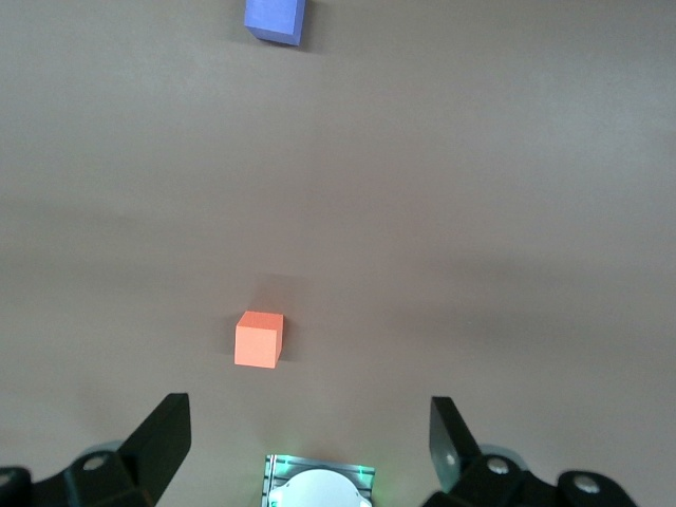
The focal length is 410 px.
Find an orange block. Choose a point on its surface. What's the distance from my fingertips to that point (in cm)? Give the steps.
Where the fingertips would meet: at (313, 404), depth ~ 16.4 cm
Orange block: at (259, 338), depth ~ 59.3 cm
Ahead = object depth - fingertip depth = 59.3 - 16.4 = 42.9 cm
Right of the fingertips ~ -10.7 cm
Down from the fingertips ~ 6.1 cm
Straight-line distance = sqrt(ahead**2 + right**2 + down**2) = sqrt(42.9**2 + (-10.7)**2 + 6.1**2) = 44.6 cm
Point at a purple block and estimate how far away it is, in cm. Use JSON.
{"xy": [277, 17], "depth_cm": 47.7}
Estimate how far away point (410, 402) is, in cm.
68.3
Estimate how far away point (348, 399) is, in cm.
68.5
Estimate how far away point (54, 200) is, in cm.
60.4
